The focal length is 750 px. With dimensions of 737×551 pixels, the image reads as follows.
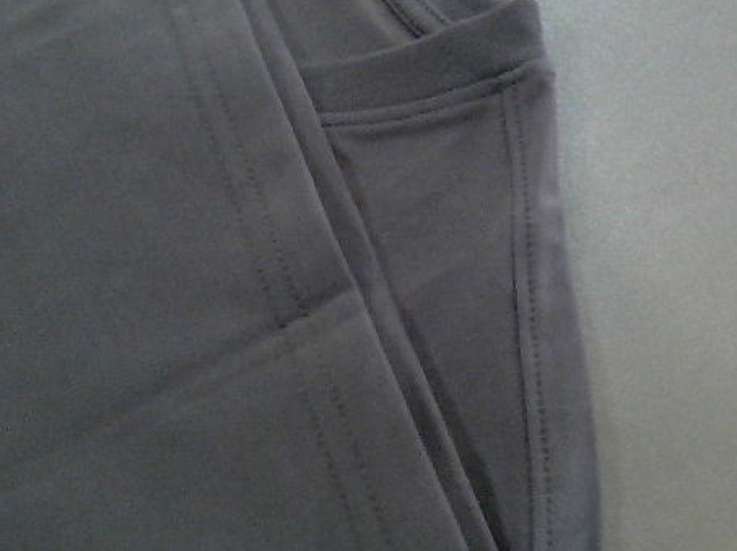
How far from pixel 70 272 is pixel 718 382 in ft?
0.522

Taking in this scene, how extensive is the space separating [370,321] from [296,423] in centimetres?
2.9

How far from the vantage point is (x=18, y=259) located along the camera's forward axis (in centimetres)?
20.0

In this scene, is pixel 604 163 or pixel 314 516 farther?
pixel 604 163

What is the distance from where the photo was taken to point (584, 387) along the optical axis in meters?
0.167

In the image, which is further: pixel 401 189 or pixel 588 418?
pixel 401 189

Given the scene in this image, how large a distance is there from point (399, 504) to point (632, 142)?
107 millimetres

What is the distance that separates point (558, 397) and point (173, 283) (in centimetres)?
9.8

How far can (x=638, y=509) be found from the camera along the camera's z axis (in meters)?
0.157

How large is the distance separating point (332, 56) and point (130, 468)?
4.65 inches

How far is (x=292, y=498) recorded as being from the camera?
0.168 m

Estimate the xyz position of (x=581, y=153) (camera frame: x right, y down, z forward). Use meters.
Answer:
(0.054, -0.031, 0.189)

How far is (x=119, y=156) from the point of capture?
0.207 meters

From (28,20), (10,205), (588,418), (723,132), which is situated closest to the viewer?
(588,418)

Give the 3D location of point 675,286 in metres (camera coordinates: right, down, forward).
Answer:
(0.073, 0.003, 0.173)

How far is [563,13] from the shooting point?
205mm

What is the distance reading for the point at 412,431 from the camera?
0.169 metres

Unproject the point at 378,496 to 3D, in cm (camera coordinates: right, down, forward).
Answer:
(0.2, 4.9, 16.5)

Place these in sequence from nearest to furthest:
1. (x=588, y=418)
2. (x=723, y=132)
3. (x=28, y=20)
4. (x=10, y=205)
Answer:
(x=588, y=418), (x=723, y=132), (x=10, y=205), (x=28, y=20)

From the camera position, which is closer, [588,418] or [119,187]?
[588,418]

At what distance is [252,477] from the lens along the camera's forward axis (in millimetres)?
171

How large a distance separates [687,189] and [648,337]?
40 mm

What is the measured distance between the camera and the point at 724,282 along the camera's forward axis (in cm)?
17.2
